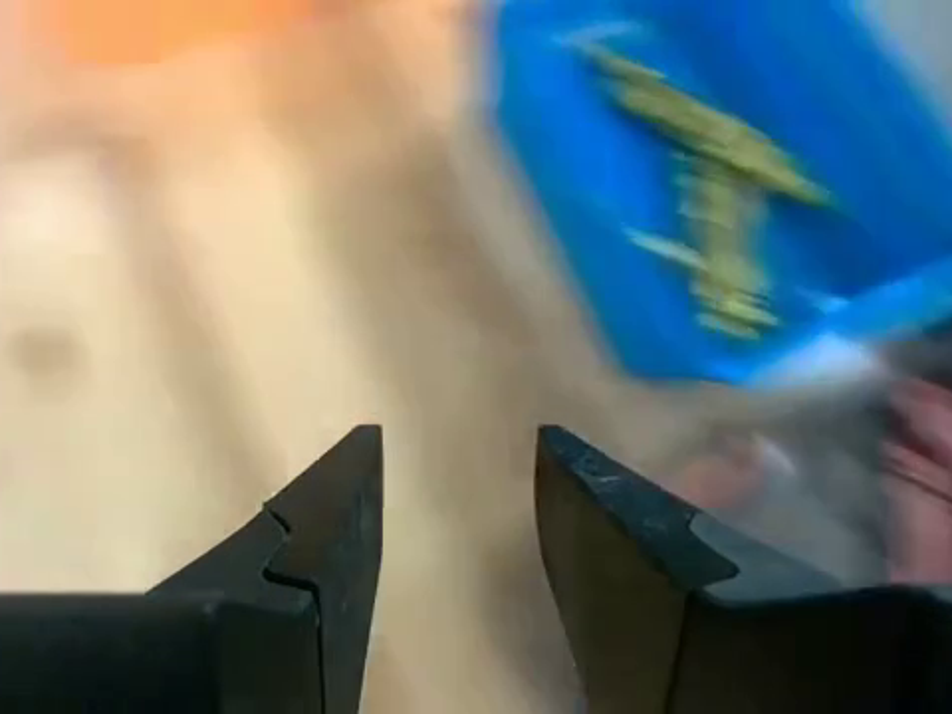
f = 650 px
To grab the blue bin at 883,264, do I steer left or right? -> Right
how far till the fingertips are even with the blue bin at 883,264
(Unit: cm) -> 11.4 cm
